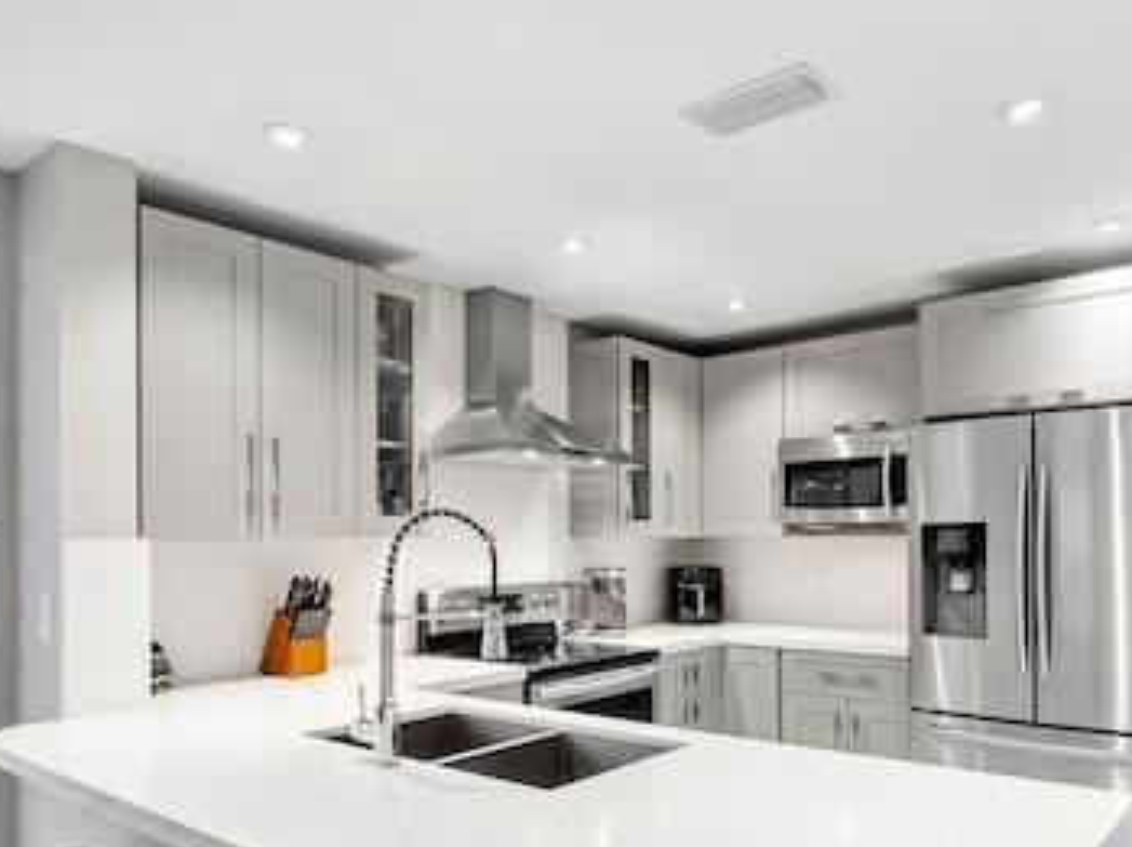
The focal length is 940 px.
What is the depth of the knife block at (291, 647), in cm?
325.6
